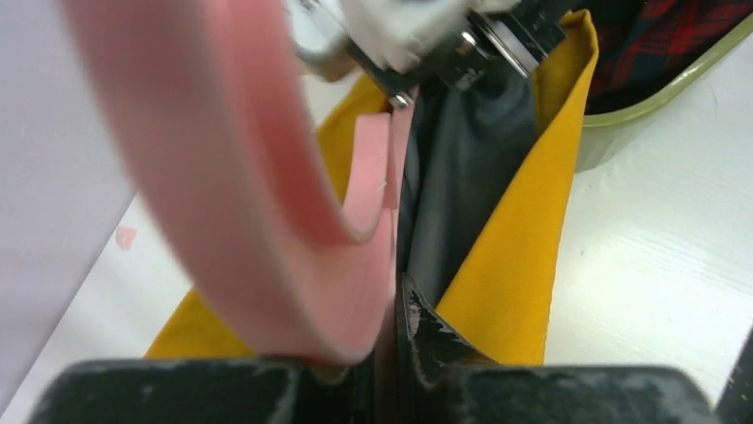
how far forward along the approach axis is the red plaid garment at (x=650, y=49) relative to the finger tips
0.185 meters

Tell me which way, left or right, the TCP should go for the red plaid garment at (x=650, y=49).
right

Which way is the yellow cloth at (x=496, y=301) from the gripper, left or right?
right

